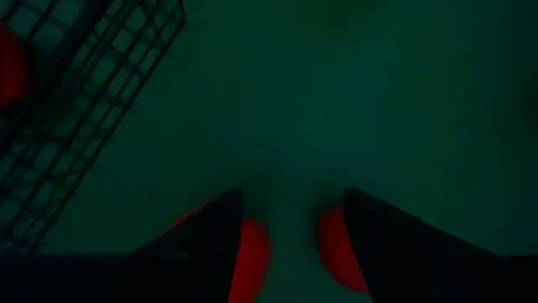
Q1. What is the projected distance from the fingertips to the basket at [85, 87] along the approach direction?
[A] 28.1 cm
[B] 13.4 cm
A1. B

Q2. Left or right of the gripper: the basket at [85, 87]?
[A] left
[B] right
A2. A

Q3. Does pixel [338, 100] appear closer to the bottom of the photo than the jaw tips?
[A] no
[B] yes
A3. A

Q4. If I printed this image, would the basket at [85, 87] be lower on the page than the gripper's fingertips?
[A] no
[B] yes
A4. A

